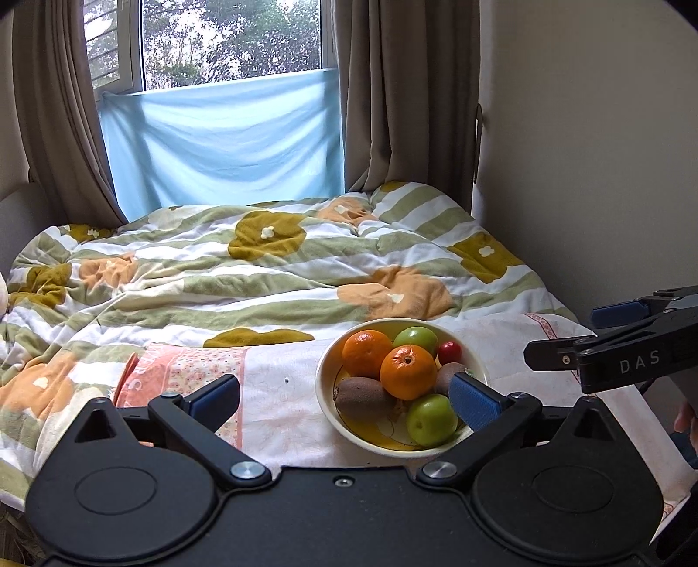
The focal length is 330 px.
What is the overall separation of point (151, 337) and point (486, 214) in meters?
1.407

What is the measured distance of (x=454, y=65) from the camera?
1074mm

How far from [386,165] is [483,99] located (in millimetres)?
591

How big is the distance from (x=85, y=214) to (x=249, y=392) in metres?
1.474

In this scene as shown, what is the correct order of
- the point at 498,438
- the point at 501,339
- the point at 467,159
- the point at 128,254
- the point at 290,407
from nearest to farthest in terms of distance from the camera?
1. the point at 498,438
2. the point at 290,407
3. the point at 501,339
4. the point at 128,254
5. the point at 467,159

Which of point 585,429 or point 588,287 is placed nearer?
point 585,429

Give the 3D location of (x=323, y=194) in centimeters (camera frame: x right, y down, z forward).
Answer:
(-10.0, -53.3, 153.7)

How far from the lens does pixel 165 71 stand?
41.52 inches

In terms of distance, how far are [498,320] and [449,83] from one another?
1193mm

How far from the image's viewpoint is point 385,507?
5.2cm

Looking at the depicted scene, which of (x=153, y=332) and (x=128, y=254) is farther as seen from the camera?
(x=128, y=254)

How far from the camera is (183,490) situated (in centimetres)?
5.0

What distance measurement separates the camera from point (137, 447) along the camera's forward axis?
6.0 cm

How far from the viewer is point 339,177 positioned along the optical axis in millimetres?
1511

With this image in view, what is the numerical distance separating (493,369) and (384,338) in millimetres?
164

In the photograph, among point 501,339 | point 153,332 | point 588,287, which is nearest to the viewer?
point 501,339

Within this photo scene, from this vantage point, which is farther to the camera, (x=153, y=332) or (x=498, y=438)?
(x=153, y=332)

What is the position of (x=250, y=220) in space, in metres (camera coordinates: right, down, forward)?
(-0.320, -0.280, 1.059)

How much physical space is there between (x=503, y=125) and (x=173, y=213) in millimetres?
1409

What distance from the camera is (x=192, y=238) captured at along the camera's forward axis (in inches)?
41.41

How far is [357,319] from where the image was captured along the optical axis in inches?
29.38

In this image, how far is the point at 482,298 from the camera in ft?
2.614

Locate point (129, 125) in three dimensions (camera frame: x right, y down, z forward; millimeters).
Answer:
(-1024, -846, 1131)
